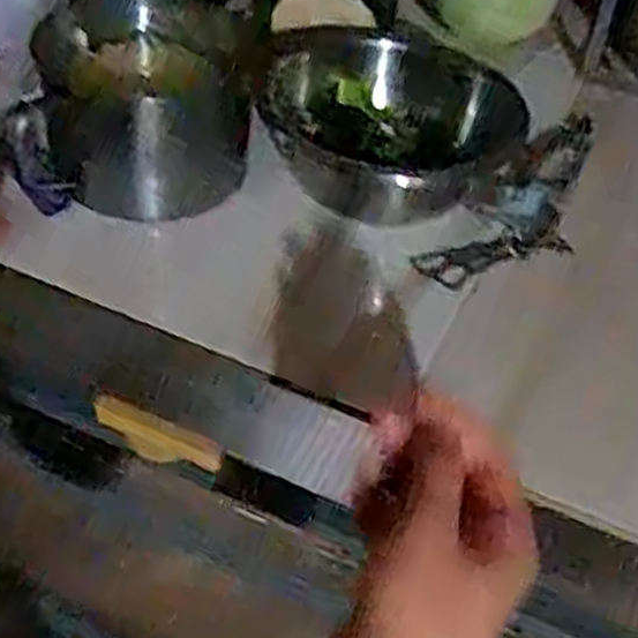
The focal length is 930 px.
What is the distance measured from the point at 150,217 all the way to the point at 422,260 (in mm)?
182

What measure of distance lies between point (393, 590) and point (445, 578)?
2.2cm

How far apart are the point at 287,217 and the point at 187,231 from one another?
0.079m

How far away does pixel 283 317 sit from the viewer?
0.691 meters

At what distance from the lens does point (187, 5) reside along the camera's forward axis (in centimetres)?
64.8

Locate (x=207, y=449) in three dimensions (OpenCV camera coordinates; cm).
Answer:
(-6.3, 7.4, 51.9)

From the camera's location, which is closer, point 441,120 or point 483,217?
point 483,217

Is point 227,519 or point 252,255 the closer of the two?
point 227,519

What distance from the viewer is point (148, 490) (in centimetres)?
51.2

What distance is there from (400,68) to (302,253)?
152 millimetres

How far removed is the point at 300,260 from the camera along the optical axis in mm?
665

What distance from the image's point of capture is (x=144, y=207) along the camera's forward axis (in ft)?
2.025

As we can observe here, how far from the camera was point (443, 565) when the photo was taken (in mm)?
342

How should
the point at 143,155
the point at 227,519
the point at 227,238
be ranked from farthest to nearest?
1. the point at 227,238
2. the point at 143,155
3. the point at 227,519

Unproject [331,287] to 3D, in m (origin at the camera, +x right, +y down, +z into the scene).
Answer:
(0.009, -0.022, 0.666)

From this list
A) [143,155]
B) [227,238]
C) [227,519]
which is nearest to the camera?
[227,519]

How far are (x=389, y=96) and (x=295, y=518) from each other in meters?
0.342

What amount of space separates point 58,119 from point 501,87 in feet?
1.014

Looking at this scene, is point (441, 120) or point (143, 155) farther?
point (441, 120)

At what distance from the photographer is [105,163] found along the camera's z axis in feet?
2.040

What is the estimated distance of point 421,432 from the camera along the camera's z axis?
14.61 inches

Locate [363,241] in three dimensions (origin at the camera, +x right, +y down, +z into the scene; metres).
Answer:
(0.031, -0.052, 0.636)

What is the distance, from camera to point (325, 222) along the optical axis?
2.109ft
